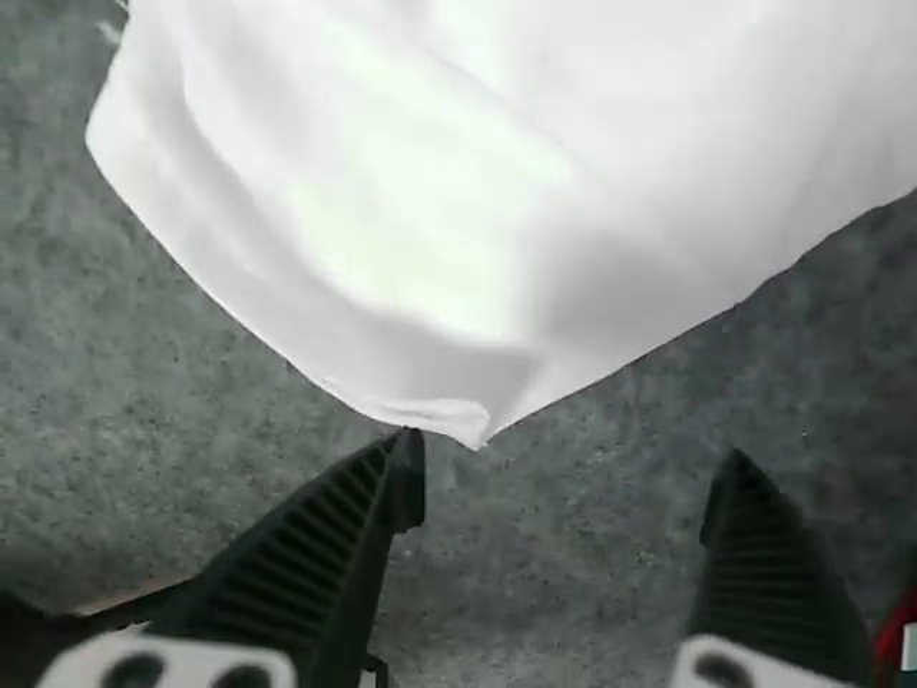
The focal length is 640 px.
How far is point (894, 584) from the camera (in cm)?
20.4
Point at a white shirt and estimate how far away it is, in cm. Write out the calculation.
Pixel: (459, 217)
Edges: (143, 225), (847, 225)
Span in pixels = 847 - 143 = 704 px
Physical span ≈ 16.7 cm
Distance from the camera = focal length × physical span / span in pixels = 640 × 16.7 / 704 = 15.2 cm
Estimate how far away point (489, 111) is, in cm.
14.2
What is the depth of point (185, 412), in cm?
18.2
